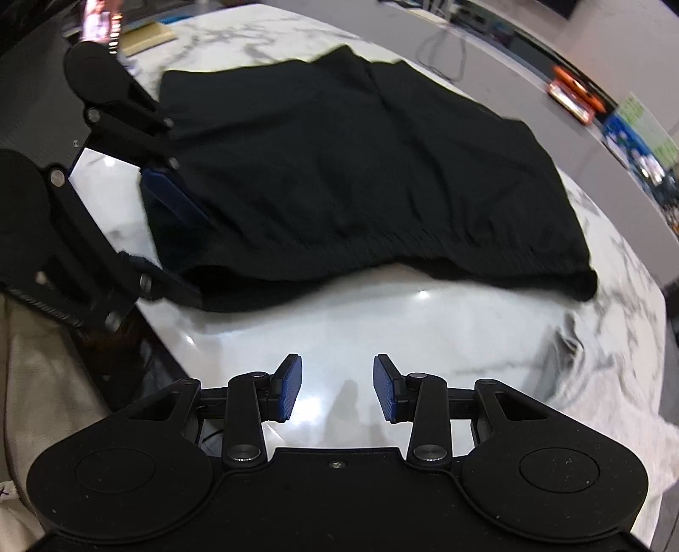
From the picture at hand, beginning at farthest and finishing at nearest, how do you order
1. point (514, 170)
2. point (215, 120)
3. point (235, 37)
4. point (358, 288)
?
point (235, 37) > point (514, 170) > point (215, 120) > point (358, 288)

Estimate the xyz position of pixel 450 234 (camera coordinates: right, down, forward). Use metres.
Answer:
(0.096, -0.046, 0.261)

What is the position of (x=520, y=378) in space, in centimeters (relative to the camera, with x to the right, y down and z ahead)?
(14.7, 7.5, 22.1)

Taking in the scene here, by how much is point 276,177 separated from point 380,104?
190 millimetres

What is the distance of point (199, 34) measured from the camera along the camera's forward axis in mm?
401

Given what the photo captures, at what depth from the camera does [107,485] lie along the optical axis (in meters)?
0.039

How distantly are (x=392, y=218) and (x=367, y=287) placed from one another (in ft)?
0.216

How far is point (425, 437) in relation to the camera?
0.060 m

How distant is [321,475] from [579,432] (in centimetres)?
5.8

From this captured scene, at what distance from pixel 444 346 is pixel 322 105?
27.8cm

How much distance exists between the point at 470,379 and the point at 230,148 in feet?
0.926

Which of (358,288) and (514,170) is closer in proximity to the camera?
(358,288)

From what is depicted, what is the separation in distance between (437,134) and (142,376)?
0.374 meters

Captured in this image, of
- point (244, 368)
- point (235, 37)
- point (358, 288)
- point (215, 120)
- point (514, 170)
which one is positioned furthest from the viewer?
point (235, 37)

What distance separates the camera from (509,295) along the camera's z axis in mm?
256

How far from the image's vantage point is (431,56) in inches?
46.47

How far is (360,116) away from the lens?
0.314 meters

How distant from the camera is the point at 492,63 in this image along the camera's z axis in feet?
3.321

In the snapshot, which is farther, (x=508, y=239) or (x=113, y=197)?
(x=508, y=239)

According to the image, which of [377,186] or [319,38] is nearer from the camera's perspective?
[377,186]

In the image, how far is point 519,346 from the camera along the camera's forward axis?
0.234 metres

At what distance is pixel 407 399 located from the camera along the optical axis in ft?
0.299

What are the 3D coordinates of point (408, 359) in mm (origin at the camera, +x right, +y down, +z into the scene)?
(47, 50, 211)
